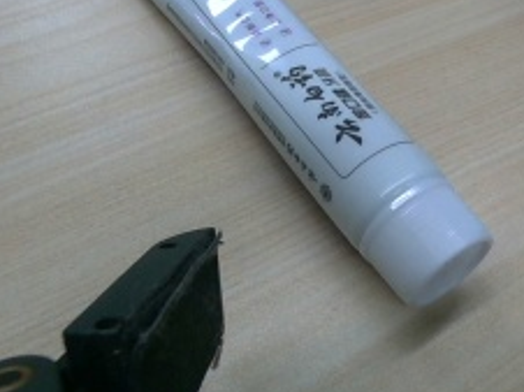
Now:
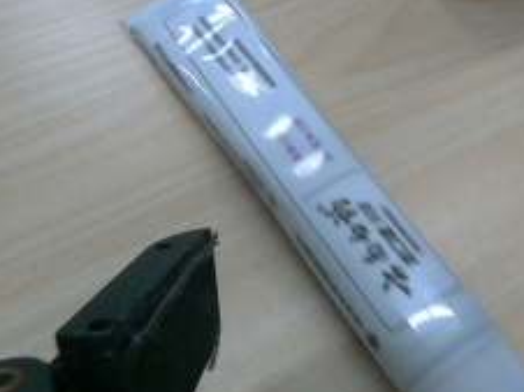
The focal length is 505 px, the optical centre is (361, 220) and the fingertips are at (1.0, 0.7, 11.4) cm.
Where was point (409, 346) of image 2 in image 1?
[359, 190]
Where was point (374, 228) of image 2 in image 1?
[328, 89]
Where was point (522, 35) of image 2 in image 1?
out of view
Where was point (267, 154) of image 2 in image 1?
[227, 30]
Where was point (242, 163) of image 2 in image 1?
[202, 45]
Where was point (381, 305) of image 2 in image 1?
[333, 154]
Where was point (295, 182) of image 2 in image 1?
[253, 53]
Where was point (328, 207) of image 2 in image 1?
[284, 73]
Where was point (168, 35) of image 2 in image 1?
out of view
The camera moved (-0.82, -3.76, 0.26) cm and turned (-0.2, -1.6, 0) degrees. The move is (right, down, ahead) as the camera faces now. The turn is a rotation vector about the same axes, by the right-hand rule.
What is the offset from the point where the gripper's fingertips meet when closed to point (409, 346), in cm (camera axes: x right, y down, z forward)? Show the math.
In image 1: (359, 190)
Lens distortion: small
Without the rotation = (359, 190) rotated by (0.2, 1.6, 0) degrees = (373, 188)
Disparity in y = 188 - 346 = -158 px
Pixels from centre = 188 - 220 = -32 px
Depth = (focal length * move down - pixels from centre * move ahead) / disparity = (505 * (-3.76) - (-32) * 0.26) / (-158) = (-1898.8 - (-8.32)) / (-158) = -1890.48 / (-158) = 12.0 cm
Right of the camera = (x - centre x) * depth / focal length = (409 - 361) * 12.0 / 505 = 1.1 cm
Down from the camera = (y - centre y) * depth / focal length = (346 - 220) * 12.0 / 505 = 3.0 cm
From the fingertips = (right, down, depth) - fingertips = (1.1, 3.0, 12.0) - (1.0, 0.7, 11.4) = (0.1, 2.3, 0.6) cm
Between the fingers? no
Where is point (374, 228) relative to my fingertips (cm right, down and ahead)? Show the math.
In image 1: (328, 89)
Lens distortion: small
Without the rotation = (328, 89) rotated by (0.2, 1.6, 0) degrees = (342, 87)
Disparity in y = 87 - 228 = -141 px
Pixels from centre = 87 - 220 = -133 px
Depth = (focal length * move down - pixels from centre * move ahead) / disparity = (505 * (-3.76) - (-133) * 0.26) / (-141) = (-1898.8 - (-34.58)) / (-141) = -1864.22 / (-141) = 13.2 cm
Right of the camera = (x - centre x) * depth / focal length = (374 - 361) * 13.2 / 505 = 0.3 cm
Down from the camera = (y - centre y) * depth / focal length = (228 - 220) * 13.2 / 505 = 0.2 cm
From the fingertips = (right, down, depth) - fingertips = (0.3, 0.2, 13.2) - (1.0, 0.7, 11.4) = (-0.7, -0.5, 1.8) cm
Between the fingers? no
